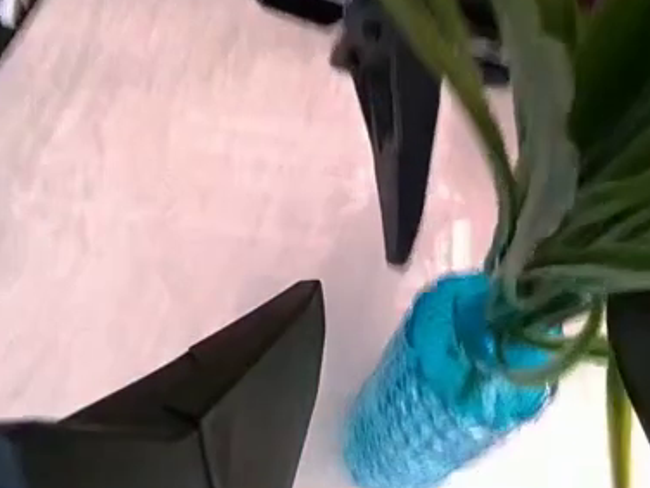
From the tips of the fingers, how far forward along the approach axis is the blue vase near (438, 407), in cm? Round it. 4 centimeters
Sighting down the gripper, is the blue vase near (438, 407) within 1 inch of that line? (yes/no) No
